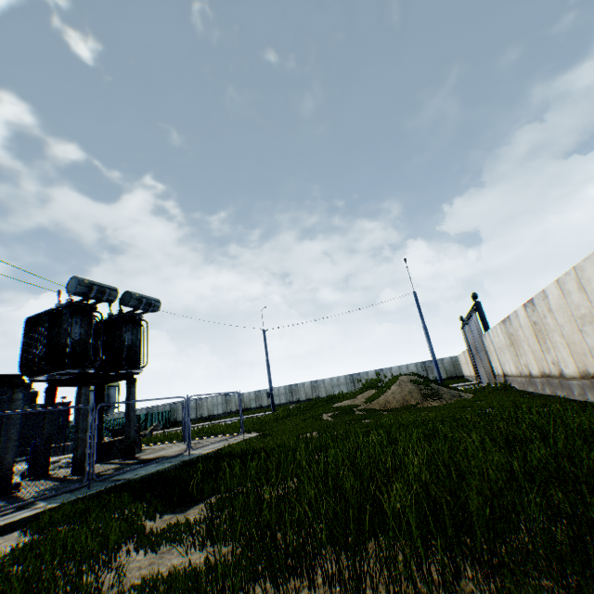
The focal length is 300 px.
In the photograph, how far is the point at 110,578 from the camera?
351cm

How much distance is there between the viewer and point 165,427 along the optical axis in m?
42.3

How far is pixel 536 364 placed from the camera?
12.5 metres

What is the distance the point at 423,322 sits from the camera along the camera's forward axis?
22141 mm

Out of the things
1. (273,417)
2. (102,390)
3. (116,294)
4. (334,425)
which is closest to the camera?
(334,425)

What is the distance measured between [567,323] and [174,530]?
37.2 ft

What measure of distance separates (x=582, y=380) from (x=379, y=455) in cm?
792

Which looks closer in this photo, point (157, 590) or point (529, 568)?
point (529, 568)

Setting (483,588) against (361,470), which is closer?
(483,588)

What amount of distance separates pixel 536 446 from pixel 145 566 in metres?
5.80

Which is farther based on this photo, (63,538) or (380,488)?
(63,538)

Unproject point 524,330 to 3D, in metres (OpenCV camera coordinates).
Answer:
(9.80, 1.46, 12.77)

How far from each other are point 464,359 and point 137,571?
39.0 metres

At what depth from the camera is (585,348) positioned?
8414mm

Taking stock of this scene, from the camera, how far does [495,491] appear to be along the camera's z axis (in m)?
3.33

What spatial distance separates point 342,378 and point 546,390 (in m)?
37.3

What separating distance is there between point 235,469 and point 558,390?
11.9 metres

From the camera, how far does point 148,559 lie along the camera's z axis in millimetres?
3850

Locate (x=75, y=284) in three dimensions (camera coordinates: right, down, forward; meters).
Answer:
(-9.07, -0.51, 12.17)

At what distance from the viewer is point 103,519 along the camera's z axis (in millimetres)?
5102

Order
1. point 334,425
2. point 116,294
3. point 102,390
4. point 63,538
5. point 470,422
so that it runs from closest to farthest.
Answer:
1. point 63,538
2. point 470,422
3. point 334,425
4. point 116,294
5. point 102,390

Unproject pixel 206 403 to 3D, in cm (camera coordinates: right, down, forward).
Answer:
(-1393, 1636, 4572)

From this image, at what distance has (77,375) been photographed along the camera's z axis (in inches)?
480
